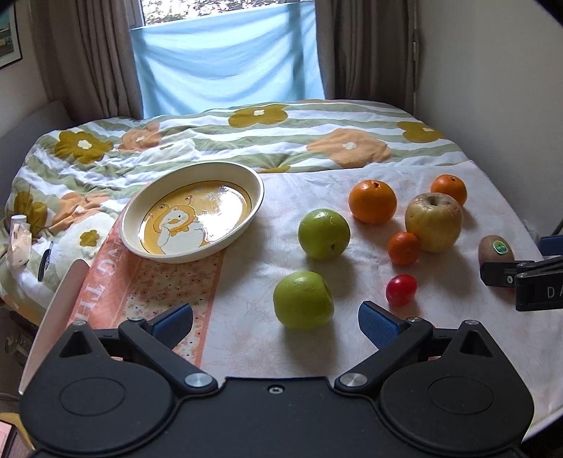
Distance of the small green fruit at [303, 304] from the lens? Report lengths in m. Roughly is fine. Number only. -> 0.20
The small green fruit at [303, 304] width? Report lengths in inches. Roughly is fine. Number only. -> 2
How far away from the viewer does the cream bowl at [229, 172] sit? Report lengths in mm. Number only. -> 380
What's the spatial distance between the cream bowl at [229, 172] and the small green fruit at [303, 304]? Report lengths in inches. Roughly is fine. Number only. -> 10
